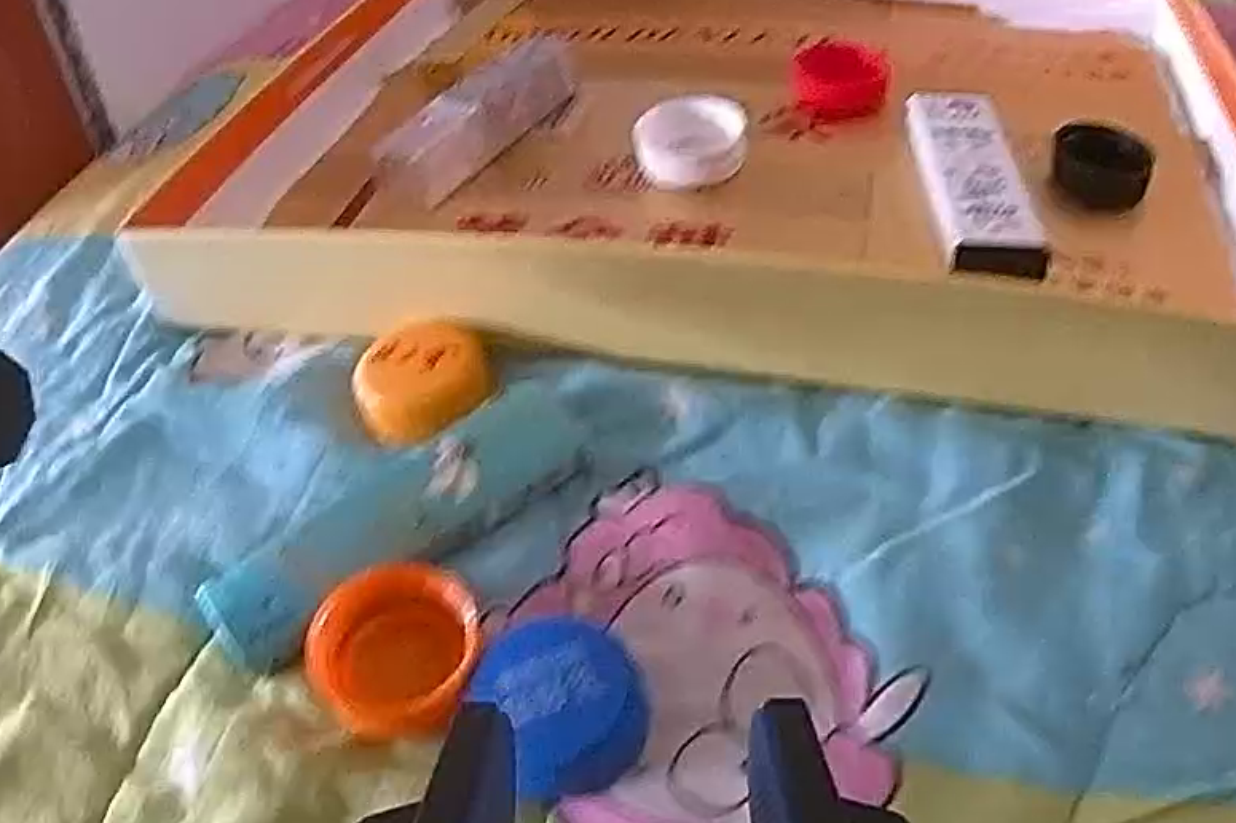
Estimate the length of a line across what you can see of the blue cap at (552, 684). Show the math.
Real size ≈ 3.0 cm
Edge pixels: (521, 625), (605, 784)
Size in pixels = √((605 - 521)² + (784 - 625)²) = 180 px
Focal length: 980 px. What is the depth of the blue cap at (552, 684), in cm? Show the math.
Depth = focal length × real size / size in pixels = 980 × 3.0 / 180 = 16.3 cm
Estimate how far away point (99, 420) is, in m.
0.229
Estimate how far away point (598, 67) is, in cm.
32.2
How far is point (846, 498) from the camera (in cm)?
18.7
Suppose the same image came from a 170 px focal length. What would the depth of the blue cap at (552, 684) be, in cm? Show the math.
Depth = focal length × real size / size in pixels = 170 × 3.0 / 180 = 2.8 cm
